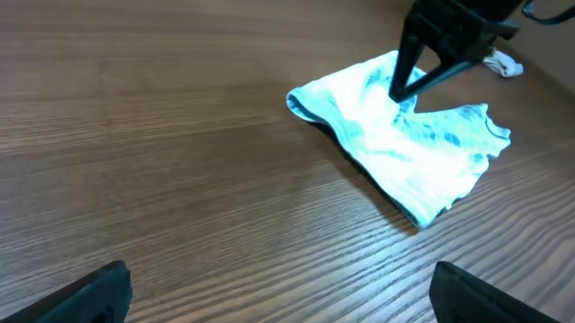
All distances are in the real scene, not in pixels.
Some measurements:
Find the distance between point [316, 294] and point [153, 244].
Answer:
11.1 centimeters
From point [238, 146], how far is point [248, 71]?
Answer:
11.5 centimeters
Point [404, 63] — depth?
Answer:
29.6 centimeters
